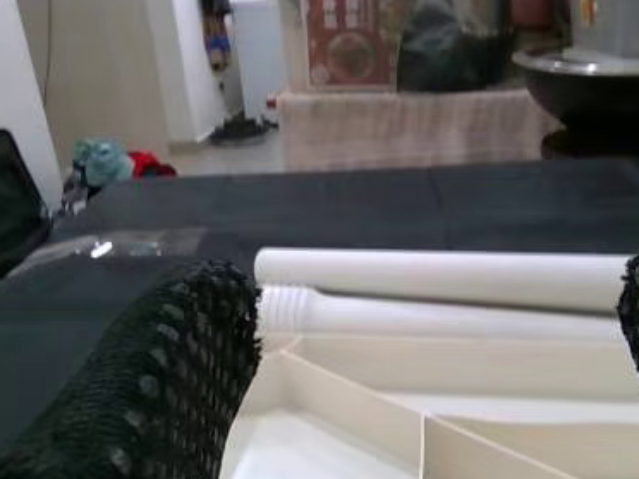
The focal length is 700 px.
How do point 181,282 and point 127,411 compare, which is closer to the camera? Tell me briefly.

Point 127,411, by the look of it.

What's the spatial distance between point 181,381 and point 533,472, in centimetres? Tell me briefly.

Looks like 23.1 cm.

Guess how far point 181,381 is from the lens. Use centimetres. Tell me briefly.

7.6 cm.

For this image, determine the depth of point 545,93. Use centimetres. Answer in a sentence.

It's 89.0 cm away.

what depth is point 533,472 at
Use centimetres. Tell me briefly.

26.9 cm from the camera.

